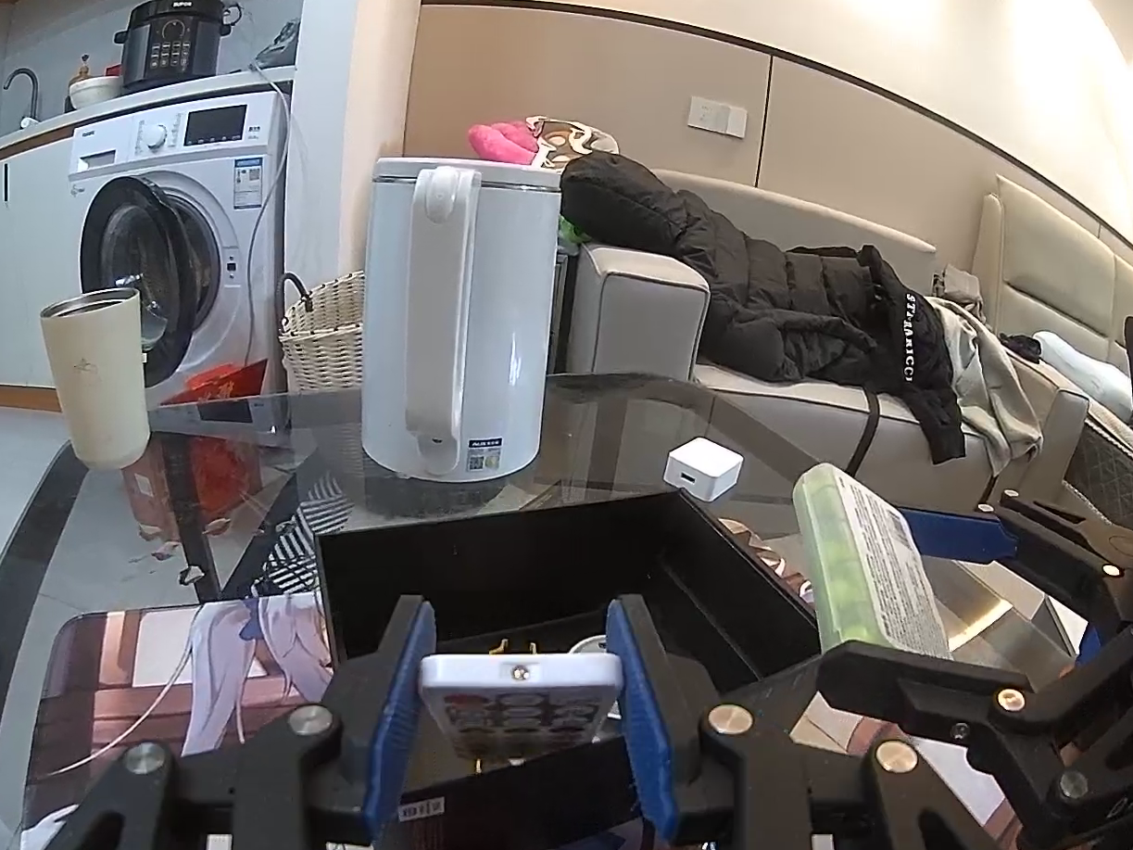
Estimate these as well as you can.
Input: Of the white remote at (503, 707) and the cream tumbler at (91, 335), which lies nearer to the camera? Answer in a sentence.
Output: In the depth comparison of the white remote at (503, 707) and the cream tumbler at (91, 335), the closer one is the white remote.
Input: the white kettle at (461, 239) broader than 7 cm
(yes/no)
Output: yes
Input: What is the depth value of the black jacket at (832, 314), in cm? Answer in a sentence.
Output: Measured from the camera, the black jacket at (832, 314) is 107.6 cm away.
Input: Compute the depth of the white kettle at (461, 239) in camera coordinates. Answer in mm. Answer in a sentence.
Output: The white kettle at (461, 239) appears at a camera distance of 279 mm.
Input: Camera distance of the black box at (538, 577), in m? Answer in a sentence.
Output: In camera coordinates, the black box at (538, 577) has a depth of 0.260 m.
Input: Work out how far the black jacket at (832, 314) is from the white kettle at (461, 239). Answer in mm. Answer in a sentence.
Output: The real-world distance between the black jacket at (832, 314) and the white kettle at (461, 239) is approximately 1082 mm.
